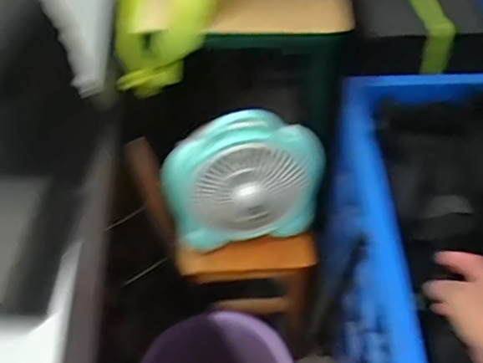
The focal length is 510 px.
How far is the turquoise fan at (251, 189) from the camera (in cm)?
84.1
